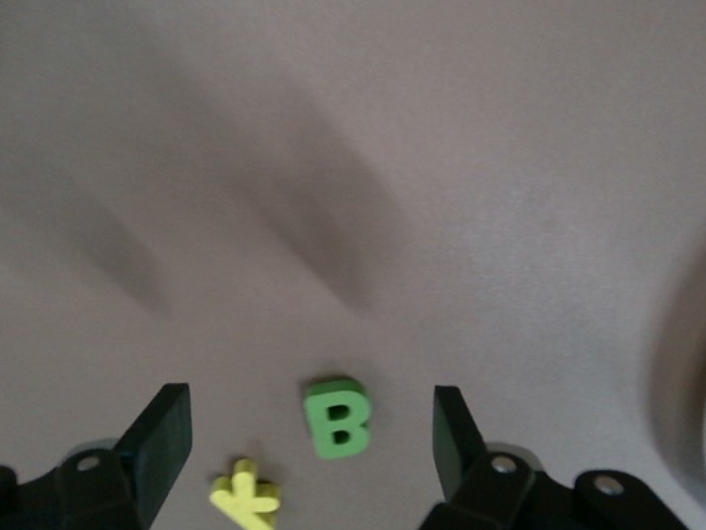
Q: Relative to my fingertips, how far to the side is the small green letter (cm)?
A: right by 0.8 centimetres
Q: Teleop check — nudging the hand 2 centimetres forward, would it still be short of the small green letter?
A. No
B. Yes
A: B.
